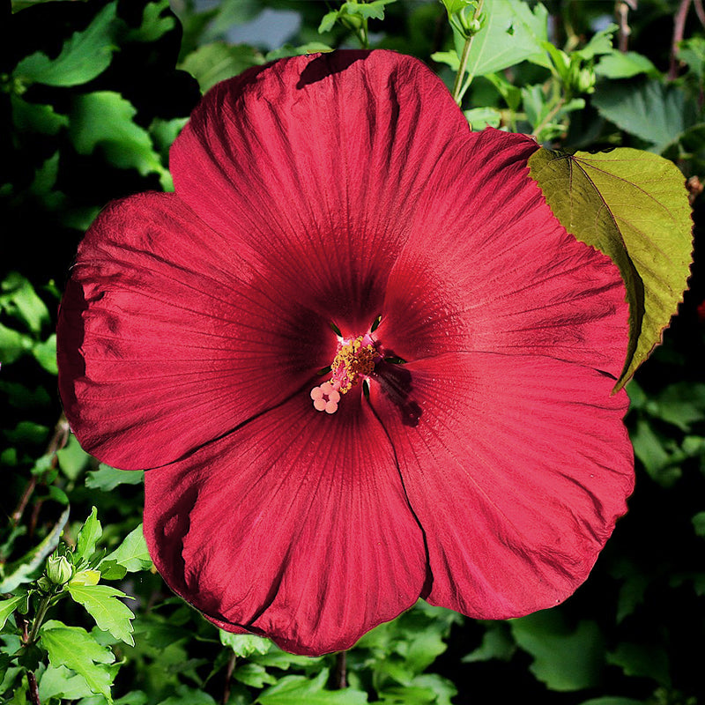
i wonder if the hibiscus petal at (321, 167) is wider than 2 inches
Yes.

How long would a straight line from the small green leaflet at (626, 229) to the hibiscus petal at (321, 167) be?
4.0 inches.

